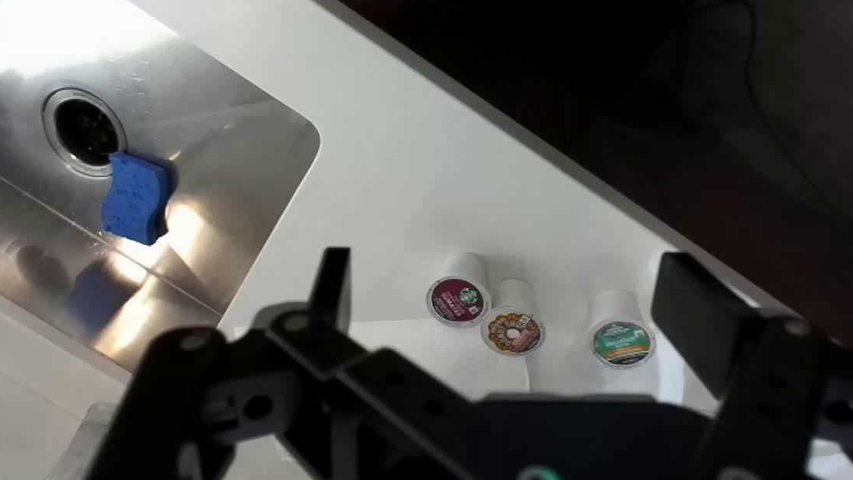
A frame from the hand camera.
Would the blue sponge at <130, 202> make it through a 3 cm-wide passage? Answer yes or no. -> No
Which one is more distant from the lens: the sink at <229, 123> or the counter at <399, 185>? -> The sink
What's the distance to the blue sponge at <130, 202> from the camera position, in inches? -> 28.3 in
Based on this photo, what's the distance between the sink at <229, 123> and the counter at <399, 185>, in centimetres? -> 29.4 cm
